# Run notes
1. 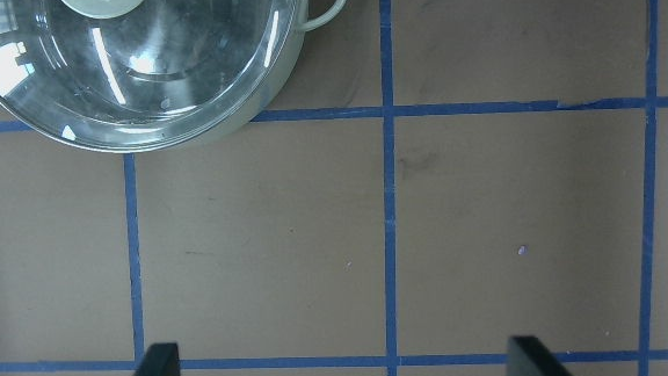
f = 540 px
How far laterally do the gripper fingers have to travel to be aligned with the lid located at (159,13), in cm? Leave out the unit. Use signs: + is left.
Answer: +11.9
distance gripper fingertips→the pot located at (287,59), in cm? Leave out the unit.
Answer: 26.2
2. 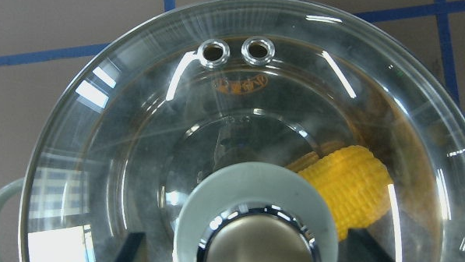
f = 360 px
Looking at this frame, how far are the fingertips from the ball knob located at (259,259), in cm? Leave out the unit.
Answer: 3.7
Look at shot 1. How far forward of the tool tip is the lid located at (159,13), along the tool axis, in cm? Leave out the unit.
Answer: 26.2
